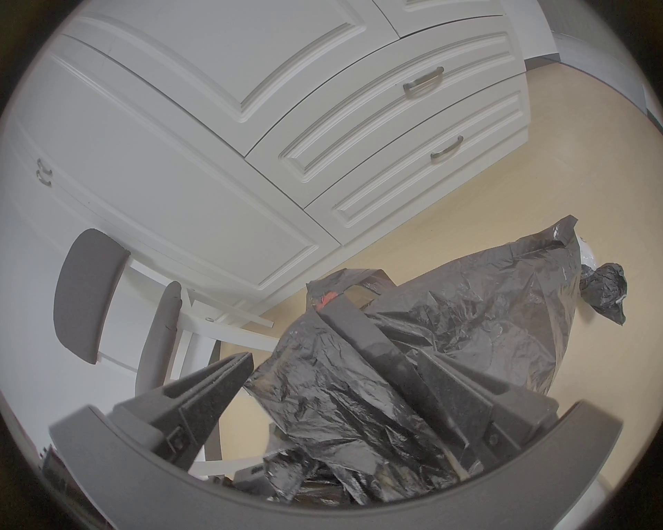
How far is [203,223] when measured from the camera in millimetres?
396

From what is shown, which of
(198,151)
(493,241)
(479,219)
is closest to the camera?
(198,151)

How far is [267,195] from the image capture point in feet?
1.278

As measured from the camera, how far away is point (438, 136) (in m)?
0.336

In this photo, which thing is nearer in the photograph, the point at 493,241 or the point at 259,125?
the point at 259,125

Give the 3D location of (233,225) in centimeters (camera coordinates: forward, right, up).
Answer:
(42.5, -25.4, 10.7)

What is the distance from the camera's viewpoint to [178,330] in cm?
20.2

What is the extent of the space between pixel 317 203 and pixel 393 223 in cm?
26.0

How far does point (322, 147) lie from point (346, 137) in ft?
0.182

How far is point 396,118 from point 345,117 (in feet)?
0.375

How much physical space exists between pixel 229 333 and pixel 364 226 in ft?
1.443

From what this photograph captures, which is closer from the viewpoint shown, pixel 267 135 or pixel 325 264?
pixel 267 135

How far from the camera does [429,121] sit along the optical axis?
12.08 inches

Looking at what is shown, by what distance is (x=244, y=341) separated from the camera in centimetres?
28.5

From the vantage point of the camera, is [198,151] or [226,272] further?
[226,272]

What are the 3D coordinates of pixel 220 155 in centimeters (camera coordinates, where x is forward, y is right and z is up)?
(29.1, -22.7, 22.7)

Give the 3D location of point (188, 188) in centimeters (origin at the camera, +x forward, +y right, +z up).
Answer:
(31.9, -32.7, 17.8)

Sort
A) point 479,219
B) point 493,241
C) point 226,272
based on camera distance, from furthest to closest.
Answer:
1. point 226,272
2. point 479,219
3. point 493,241

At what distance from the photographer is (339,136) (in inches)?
12.48

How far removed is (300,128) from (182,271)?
56.6cm

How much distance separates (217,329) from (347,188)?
1.334 ft

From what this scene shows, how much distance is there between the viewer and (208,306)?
696mm

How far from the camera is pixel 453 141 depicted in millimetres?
347
